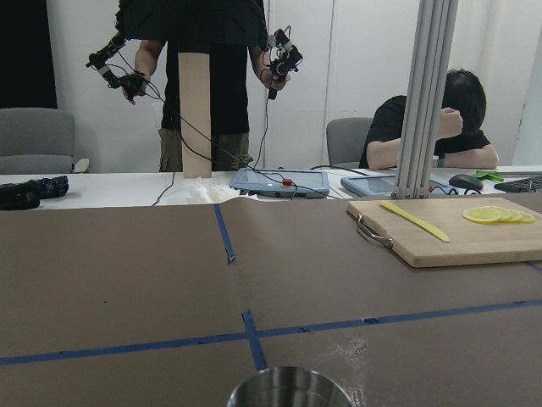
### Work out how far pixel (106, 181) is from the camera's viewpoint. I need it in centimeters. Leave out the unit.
126

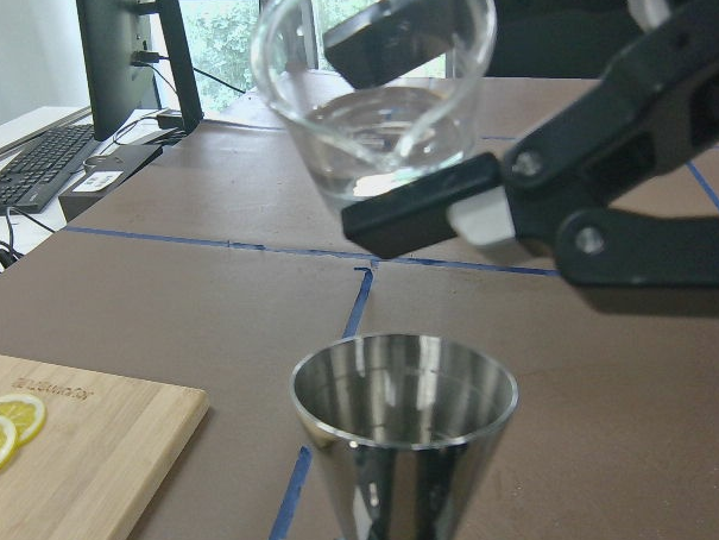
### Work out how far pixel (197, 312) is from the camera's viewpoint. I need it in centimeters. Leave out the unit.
53

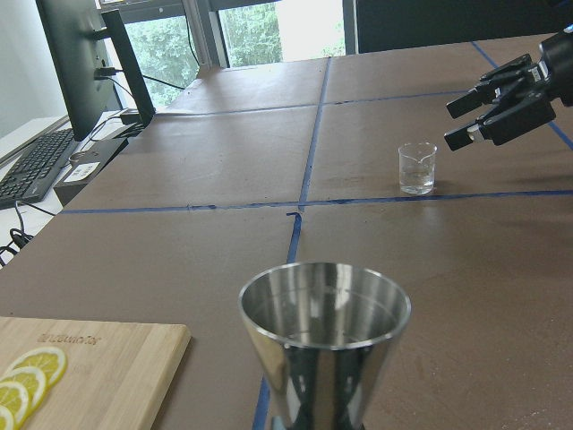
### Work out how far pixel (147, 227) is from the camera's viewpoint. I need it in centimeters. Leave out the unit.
60

